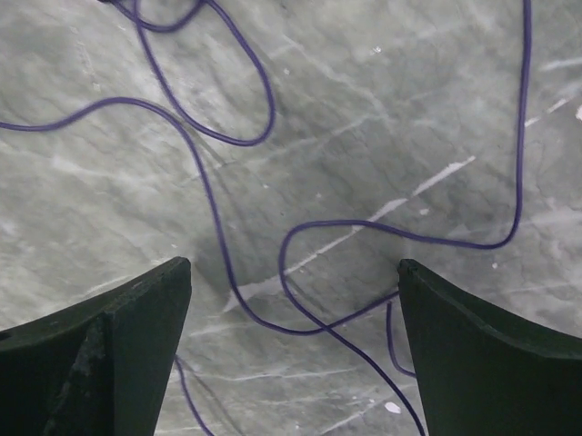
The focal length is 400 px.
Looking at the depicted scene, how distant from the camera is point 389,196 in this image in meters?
0.14

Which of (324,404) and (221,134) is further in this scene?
(324,404)

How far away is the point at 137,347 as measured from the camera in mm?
106

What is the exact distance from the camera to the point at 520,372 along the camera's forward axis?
6.2 centimetres

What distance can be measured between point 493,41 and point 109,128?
0.13 m

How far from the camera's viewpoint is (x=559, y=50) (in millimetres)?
119

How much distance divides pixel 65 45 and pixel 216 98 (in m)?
0.05

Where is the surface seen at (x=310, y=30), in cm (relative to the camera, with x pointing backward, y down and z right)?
(-12.5, -6.0, 0.6)

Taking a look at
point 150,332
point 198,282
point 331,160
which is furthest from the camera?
point 198,282

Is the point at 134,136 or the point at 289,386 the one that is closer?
the point at 134,136

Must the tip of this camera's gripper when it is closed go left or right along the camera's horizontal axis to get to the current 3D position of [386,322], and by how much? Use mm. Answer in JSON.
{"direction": "right", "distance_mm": 39}

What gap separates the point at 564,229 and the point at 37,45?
19.6 cm

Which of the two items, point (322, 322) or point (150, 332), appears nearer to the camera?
point (150, 332)

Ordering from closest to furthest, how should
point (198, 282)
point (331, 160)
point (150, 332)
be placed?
point (150, 332) < point (331, 160) < point (198, 282)

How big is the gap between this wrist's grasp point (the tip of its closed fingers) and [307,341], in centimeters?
4.1

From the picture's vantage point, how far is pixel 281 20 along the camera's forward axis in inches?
4.90

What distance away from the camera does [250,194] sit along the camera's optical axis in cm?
14.7

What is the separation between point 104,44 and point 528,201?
6.16 inches

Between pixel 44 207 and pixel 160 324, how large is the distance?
7.8 centimetres

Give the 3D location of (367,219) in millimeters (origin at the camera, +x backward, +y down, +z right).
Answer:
(-146, 1, 29)

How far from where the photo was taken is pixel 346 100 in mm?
131

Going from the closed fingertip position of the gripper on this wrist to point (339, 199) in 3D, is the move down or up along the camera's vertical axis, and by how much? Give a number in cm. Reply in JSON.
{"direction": "up", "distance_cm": 2.5}

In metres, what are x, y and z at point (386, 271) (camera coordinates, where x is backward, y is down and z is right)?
(-0.153, 0.021, 0.038)

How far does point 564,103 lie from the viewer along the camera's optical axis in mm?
124

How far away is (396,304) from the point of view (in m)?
0.16

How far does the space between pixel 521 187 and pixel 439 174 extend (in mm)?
30

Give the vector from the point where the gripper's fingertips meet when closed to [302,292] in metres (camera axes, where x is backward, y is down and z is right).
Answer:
(-0.011, 0.012, 0.004)
